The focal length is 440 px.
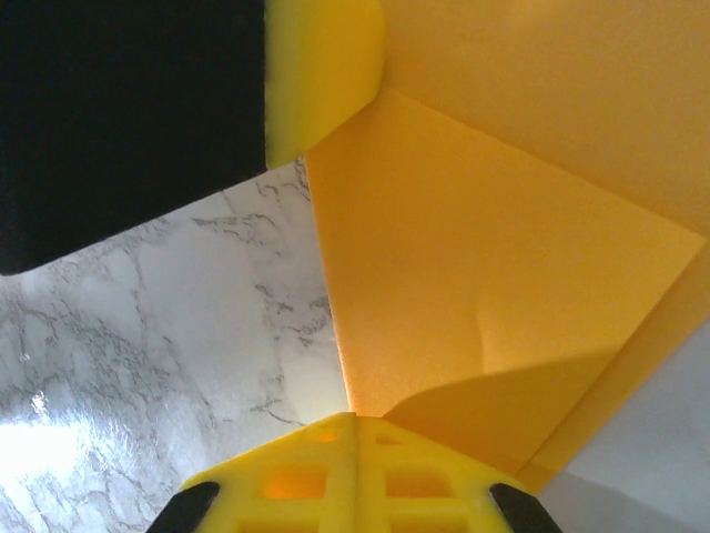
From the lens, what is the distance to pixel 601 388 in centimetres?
7.1

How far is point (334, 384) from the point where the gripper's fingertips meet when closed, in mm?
13

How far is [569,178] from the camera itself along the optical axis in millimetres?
71

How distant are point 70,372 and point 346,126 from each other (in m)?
0.139

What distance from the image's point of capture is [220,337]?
117mm

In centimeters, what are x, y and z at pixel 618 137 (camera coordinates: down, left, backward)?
(-2.1, -4.2, -6.8)

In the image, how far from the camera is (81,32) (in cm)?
4.5

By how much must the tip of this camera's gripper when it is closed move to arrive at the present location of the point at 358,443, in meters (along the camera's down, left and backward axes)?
(-0.006, 0.000, 0.016)

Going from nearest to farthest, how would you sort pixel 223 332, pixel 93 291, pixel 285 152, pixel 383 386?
pixel 285 152 → pixel 383 386 → pixel 223 332 → pixel 93 291

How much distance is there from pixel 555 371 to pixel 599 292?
0.015 metres

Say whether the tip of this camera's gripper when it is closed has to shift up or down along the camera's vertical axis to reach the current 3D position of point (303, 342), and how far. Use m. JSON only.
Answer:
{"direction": "up", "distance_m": 0.019}

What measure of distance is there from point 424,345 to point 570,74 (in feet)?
0.177

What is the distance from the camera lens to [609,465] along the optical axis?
0.234 feet

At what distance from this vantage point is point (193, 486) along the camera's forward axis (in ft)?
0.206

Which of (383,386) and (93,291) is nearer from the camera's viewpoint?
(383,386)

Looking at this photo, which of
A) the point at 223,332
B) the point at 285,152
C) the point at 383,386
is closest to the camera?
the point at 285,152

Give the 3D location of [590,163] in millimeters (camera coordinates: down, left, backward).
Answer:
(-17, -38, -70)

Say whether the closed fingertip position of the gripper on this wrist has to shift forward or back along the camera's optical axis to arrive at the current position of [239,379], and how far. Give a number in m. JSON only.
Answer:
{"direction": "forward", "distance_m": 0.021}

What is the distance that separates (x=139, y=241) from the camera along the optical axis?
13.3 centimetres

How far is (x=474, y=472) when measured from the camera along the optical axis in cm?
6.7

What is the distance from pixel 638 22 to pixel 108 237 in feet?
0.271

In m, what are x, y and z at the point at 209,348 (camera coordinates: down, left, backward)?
(0.021, 0.040, -0.119)

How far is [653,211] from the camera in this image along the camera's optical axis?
0.217 feet

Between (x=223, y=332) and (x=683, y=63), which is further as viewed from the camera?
(x=223, y=332)

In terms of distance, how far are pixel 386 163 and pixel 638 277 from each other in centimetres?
4.8

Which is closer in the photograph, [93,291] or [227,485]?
[227,485]
